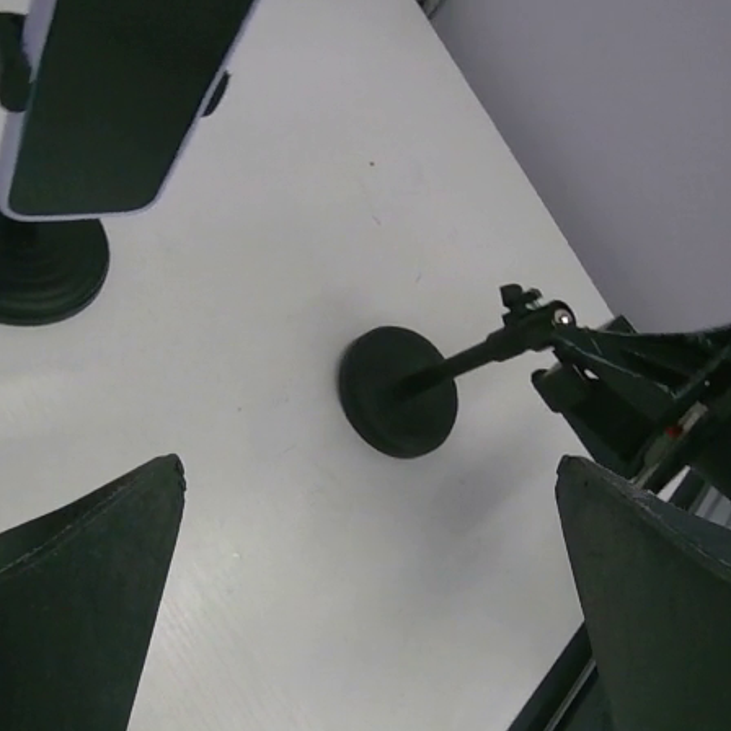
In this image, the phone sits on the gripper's left.
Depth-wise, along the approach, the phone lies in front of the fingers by 16 centimetres.
